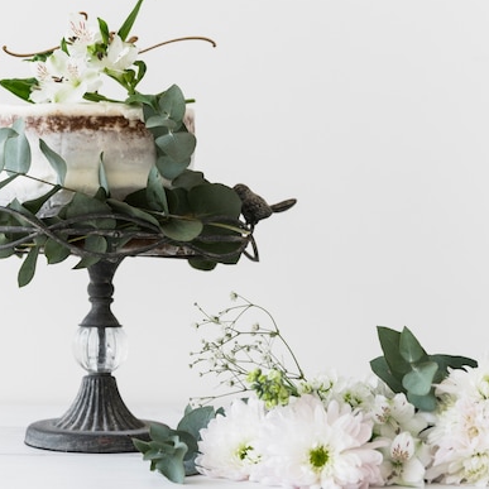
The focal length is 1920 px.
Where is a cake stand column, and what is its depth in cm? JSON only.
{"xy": [99, 387], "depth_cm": 156.5}
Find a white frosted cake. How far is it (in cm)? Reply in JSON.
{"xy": [82, 148], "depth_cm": 148.2}
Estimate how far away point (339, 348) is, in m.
2.02
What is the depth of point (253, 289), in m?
2.01
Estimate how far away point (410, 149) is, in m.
2.03
